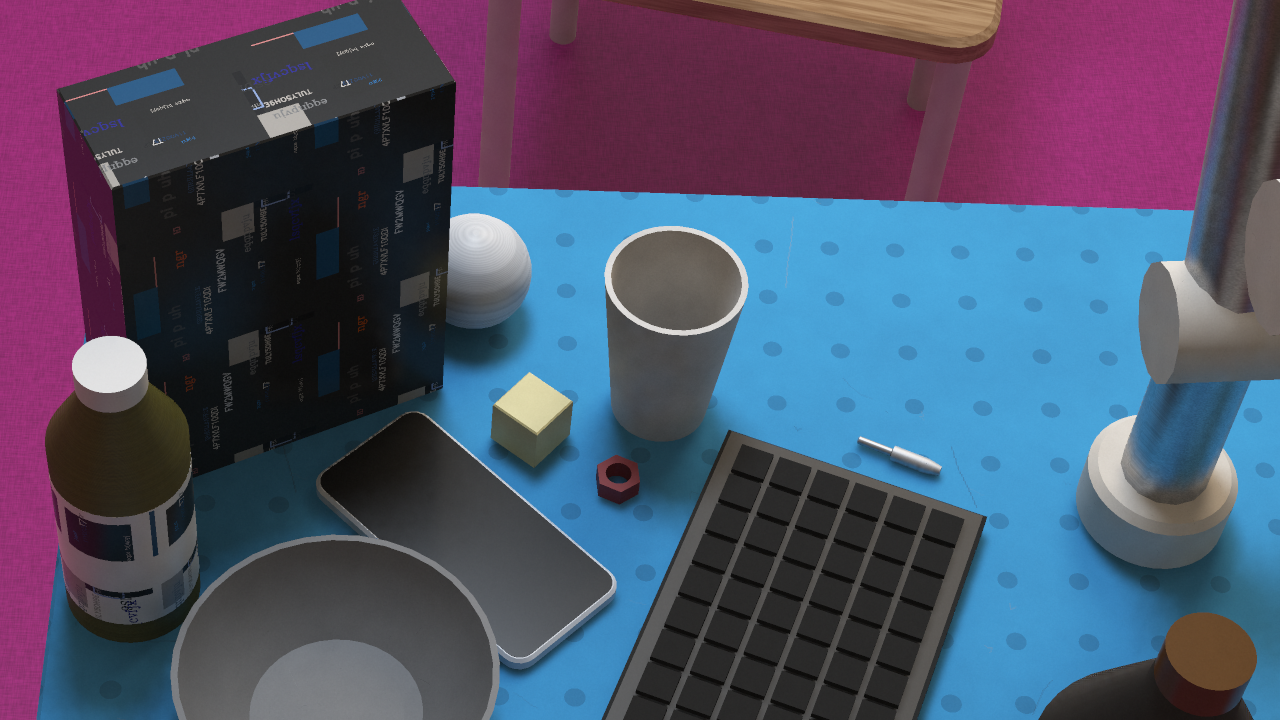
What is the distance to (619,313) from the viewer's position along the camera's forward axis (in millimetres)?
1227

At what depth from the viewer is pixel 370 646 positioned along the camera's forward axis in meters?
1.204

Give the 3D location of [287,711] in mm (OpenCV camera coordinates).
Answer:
(-155, 155, 1179)

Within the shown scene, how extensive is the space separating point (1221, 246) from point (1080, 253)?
257 mm

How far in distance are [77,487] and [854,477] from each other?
0.372 m

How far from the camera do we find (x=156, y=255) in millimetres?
1130

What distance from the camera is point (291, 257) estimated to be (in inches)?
46.25

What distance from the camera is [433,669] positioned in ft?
3.909

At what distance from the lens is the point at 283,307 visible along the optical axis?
1.198m

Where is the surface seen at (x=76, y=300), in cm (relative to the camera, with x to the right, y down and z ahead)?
(-53.1, -5.6, 252.9)

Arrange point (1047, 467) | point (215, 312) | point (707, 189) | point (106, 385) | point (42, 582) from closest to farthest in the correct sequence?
point (106, 385) → point (215, 312) → point (1047, 467) → point (42, 582) → point (707, 189)

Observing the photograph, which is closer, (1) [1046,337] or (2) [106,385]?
(2) [106,385]

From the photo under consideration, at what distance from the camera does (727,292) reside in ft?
4.143

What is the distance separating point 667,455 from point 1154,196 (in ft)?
5.070

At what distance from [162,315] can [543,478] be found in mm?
212

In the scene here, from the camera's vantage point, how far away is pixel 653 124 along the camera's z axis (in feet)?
8.985

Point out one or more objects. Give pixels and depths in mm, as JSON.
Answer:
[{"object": "cup", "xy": [672, 297], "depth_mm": 1288}, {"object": "bottle", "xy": [123, 497], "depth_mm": 1115}]

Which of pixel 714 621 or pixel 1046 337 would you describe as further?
pixel 1046 337
